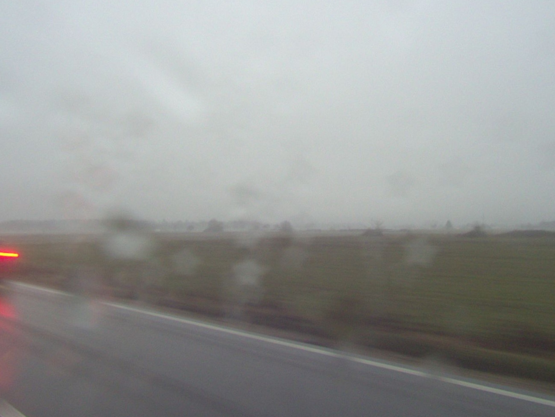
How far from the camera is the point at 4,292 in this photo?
377 inches

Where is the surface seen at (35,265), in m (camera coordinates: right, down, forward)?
(-5.82, 1.33, 10.20)

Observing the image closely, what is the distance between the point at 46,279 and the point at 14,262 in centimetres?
80

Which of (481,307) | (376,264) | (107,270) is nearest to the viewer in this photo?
(481,307)

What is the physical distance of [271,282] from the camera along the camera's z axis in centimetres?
2082

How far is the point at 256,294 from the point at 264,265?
589 inches

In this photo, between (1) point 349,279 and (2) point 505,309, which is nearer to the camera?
(2) point 505,309

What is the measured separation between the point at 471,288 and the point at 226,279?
469 inches

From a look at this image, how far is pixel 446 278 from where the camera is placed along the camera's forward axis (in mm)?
22265

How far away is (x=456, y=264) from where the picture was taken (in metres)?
31.8

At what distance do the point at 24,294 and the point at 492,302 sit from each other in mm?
14197

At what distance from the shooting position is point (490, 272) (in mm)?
25452

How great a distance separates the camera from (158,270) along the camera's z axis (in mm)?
27552

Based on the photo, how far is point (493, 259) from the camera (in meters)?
36.9

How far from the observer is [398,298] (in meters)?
15.8

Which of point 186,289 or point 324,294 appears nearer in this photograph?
point 324,294

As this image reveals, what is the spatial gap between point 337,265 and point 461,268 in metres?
8.18

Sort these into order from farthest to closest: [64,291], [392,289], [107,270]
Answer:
1. [107,270]
2. [392,289]
3. [64,291]

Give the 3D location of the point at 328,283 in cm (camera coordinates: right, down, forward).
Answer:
(238, 343, 1997)

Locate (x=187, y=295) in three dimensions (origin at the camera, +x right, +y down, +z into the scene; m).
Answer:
(-3.52, 3.32, 16.69)

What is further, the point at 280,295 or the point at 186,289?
the point at 186,289

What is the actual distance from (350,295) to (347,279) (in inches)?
192

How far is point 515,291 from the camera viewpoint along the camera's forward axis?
16695 mm
